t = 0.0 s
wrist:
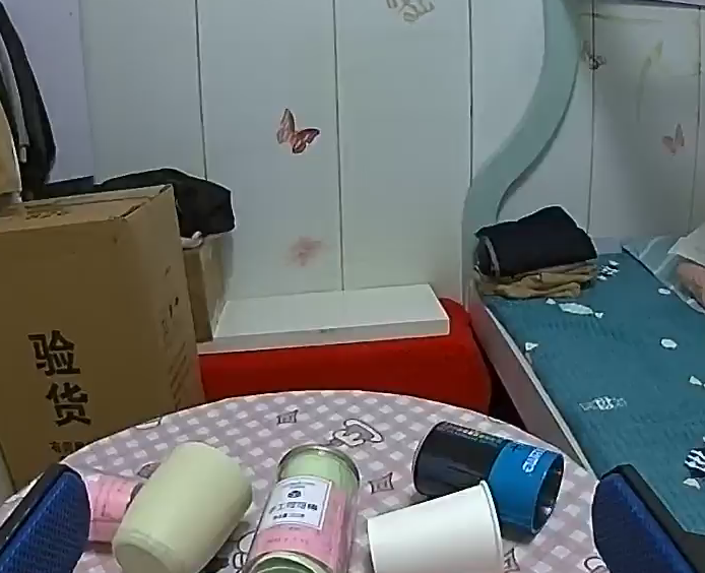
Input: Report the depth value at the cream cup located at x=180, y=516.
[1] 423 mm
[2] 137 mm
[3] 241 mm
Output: 1
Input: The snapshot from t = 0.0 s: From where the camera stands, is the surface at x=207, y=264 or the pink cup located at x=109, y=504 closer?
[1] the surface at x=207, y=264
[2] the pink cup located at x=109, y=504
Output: 2
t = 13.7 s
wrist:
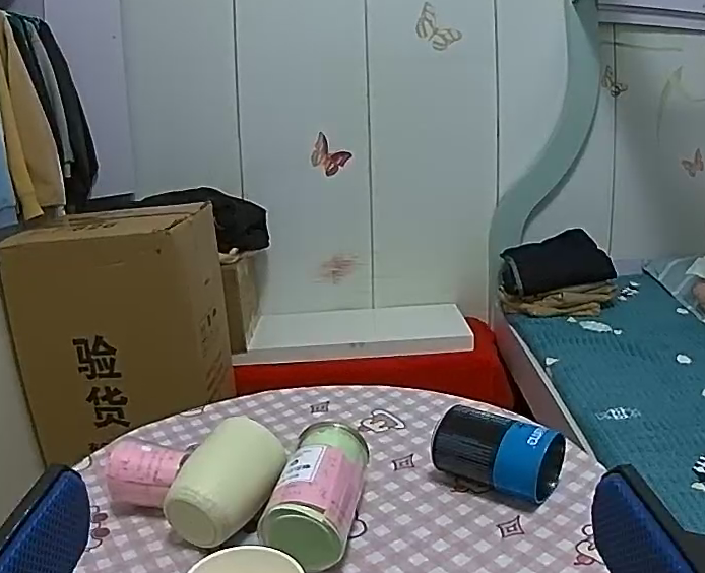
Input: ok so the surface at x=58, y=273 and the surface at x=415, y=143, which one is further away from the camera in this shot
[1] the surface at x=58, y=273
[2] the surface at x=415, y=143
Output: 2
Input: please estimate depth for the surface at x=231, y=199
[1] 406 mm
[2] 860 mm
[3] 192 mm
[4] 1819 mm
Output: 4
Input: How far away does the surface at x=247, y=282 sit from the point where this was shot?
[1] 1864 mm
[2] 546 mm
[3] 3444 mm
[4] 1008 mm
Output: 1
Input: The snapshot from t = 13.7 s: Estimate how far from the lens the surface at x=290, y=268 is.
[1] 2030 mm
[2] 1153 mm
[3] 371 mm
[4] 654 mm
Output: 1
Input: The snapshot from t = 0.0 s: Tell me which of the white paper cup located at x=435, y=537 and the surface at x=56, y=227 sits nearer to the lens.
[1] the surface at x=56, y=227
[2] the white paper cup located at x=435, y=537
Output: 2
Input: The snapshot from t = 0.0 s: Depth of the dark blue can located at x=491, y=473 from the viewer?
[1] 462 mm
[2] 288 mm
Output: 1
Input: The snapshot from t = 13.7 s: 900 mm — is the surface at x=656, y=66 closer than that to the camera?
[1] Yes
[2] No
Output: 2
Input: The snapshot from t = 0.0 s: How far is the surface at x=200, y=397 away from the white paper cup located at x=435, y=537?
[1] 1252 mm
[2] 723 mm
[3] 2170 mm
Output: 1
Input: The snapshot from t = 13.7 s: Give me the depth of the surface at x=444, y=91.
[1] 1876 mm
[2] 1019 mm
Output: 1
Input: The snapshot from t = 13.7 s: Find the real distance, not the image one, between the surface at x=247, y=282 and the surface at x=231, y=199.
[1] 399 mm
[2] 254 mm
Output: 2
